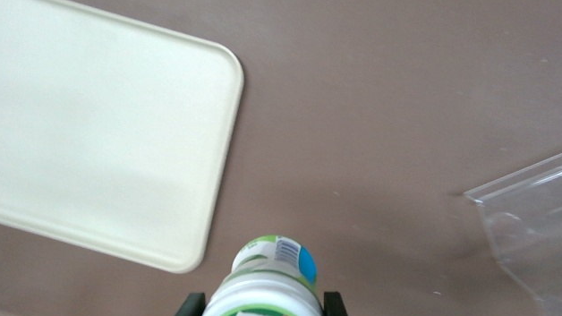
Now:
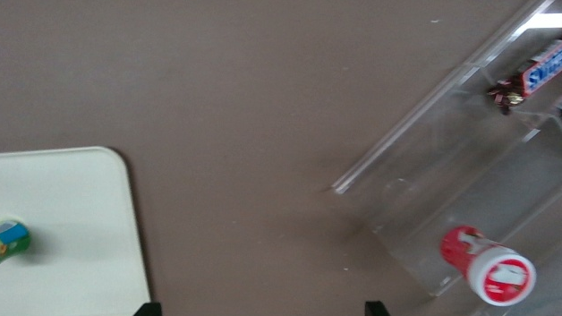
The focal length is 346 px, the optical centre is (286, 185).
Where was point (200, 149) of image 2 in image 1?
[337, 93]
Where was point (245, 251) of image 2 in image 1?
[335, 232]
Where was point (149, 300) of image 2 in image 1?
[202, 247]
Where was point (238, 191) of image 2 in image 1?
[358, 158]
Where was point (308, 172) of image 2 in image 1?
[447, 166]
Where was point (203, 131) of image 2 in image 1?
[349, 73]
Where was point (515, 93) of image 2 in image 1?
out of view
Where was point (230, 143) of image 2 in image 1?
[373, 99]
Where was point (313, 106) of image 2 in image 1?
[488, 92]
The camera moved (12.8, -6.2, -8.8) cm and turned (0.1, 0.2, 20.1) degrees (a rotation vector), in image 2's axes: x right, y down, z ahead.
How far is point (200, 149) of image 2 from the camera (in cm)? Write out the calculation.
In image 1: (337, 93)
Lens distortion: small
With the camera's turn undone = (337, 93) rotated by (-0.1, -0.2, -20.1) degrees = (301, 82)
Shift in x = 301 - 200 = 101 px
Pixels from centre = 301 - 286 = 15 px
Depth = (focal length · move right - pixels from centre · move ahead) / shift = (346 · 12.8 - 15 · (-8.8)) / 101 = (4428.8 - (-132)) / 101 = 4560.8 / 101 = 45.2 cm
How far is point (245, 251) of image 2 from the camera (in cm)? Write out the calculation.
In image 1: (335, 232)
Lens distortion: small
With the camera's turn undone = (335, 232) rotated by (-0.1, -0.2, -20.1) degrees = (347, 213)
Shift in x = 347 - 245 = 102 px
Pixels from centre = 347 - 286 = 61 px
Depth = (focal length · move right - pixels from centre · move ahead) / shift = (346 · 12.8 - 61 · (-8.8)) / 102 = (4428.8 - (-536.8)) / 102 = 4965.6 / 102 = 48.7 cm
